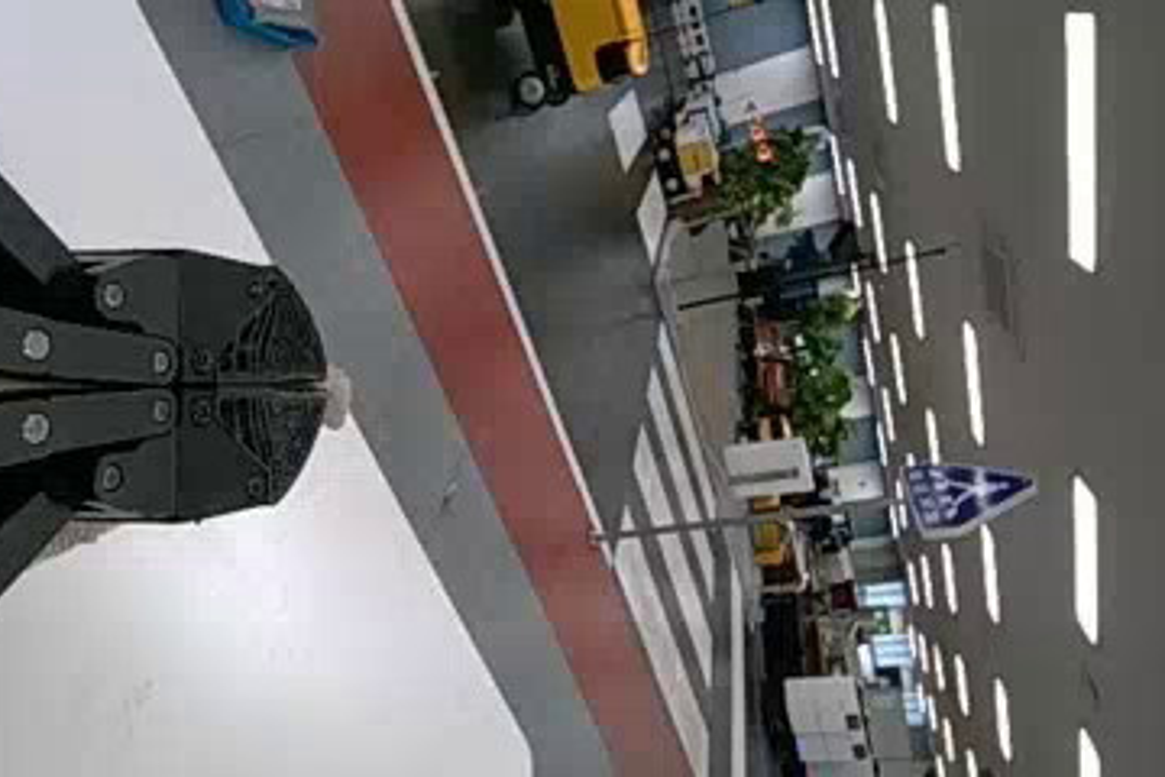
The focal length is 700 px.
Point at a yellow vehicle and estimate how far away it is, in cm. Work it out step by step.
Position in the image: (587, 33)
Endpoints: (534, 52), (646, 33)
Apparent size = sqrt((646 - 534)**2 + (52 - 33)**2) = 114 px
Real size ~ 62.2 cm
Distance = focal length * real size / apparent size = 700 * 62.2 / 114 = 381.9 cm
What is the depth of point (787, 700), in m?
7.752
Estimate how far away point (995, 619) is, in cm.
724.9
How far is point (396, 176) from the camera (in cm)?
248.1
